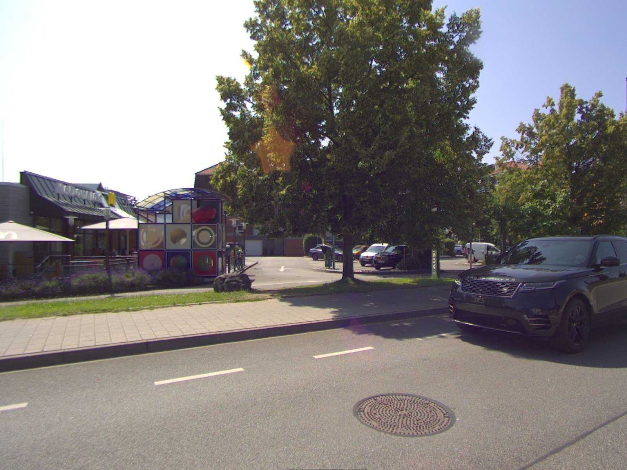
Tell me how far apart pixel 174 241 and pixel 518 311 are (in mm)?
15980

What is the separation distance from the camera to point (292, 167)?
11.2 m

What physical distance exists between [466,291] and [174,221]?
600 inches

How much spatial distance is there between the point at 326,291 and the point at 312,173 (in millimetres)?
3675

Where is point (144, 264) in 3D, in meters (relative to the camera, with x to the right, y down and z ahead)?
(-7.82, 1.31, 18.27)

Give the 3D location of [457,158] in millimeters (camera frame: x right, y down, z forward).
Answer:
(4222, -2157, 11194)

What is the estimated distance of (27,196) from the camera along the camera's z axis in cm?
2128

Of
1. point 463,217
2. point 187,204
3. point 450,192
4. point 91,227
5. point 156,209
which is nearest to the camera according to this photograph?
point 463,217

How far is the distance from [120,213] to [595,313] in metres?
29.7

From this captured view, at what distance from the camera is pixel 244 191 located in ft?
40.5

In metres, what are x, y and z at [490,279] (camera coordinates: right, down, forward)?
(2.75, 0.67, 5.88)

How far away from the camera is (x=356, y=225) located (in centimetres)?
1184

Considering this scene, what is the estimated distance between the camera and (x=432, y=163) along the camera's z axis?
11.7 meters

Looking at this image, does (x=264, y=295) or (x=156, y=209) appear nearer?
(x=264, y=295)

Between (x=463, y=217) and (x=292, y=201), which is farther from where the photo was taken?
(x=292, y=201)

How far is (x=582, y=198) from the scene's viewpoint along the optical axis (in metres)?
21.2

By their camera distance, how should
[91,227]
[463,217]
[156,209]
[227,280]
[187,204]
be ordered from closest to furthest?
[227,280] → [463,217] → [187,204] → [156,209] → [91,227]

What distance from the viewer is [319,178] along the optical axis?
36.4 feet

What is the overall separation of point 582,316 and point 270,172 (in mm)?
9369

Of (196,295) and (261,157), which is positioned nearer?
(196,295)

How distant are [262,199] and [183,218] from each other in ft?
26.0

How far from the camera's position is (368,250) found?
30.2 metres

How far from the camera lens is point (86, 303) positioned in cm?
801
